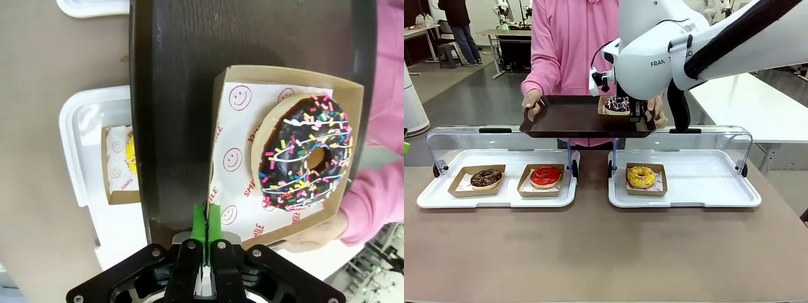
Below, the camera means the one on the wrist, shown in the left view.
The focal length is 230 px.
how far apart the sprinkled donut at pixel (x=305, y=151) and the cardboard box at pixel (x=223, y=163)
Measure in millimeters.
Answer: ~62 mm
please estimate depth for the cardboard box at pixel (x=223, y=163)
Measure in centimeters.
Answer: ~16.8 cm
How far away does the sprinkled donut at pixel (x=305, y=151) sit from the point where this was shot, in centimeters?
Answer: ~15.5 cm
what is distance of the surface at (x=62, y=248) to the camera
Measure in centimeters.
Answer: ~37.2 cm
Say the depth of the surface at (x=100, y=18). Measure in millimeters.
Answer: ~263 mm
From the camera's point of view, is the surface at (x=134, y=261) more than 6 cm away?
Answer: Yep
